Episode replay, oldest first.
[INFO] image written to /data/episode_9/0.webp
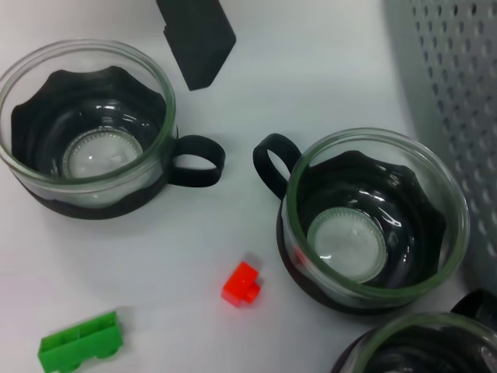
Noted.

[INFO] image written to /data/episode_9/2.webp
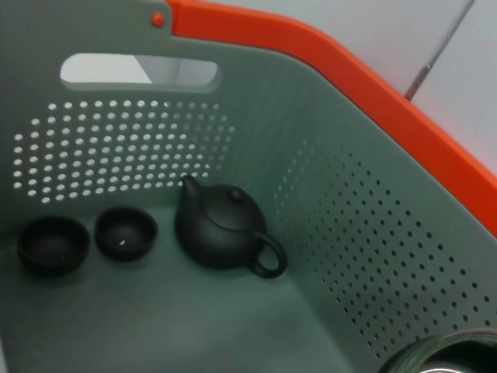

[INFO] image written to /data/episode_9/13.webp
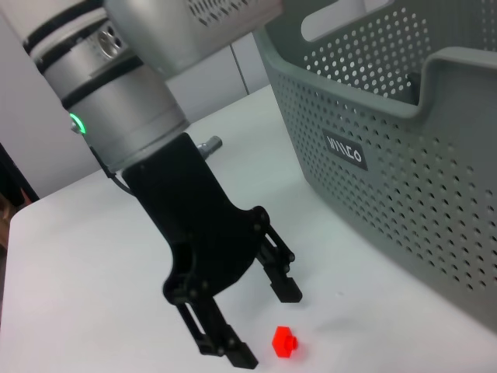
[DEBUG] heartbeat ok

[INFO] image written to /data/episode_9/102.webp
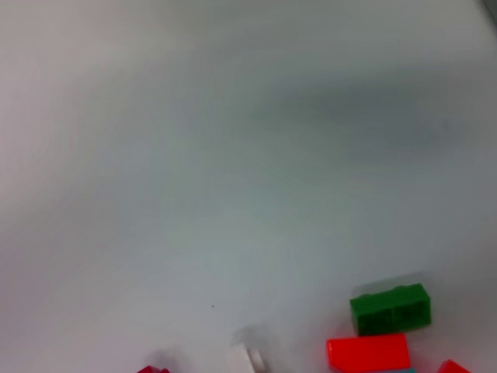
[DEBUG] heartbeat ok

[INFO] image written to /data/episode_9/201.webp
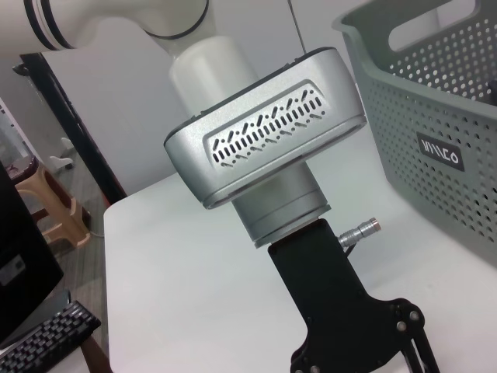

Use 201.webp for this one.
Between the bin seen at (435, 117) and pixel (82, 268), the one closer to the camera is the bin seen at (435, 117).
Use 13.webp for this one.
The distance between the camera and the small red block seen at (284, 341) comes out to 13 inches.
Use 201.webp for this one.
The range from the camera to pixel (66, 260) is 89 inches.
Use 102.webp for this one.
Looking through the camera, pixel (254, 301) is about 8 inches away.
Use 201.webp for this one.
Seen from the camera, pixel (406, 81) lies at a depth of 15 inches.
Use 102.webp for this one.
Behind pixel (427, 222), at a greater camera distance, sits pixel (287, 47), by 2 inches.
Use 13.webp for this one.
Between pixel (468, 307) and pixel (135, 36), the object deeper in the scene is pixel (468, 307).
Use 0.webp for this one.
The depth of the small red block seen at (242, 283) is 8 inches.
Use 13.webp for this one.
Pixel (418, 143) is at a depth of 10 inches.
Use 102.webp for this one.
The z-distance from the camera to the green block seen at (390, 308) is 8 inches.
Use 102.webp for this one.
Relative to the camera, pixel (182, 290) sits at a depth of 9 inches.
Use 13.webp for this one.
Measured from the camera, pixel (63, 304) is 19 inches away.
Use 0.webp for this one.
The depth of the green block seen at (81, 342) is 8 inches.
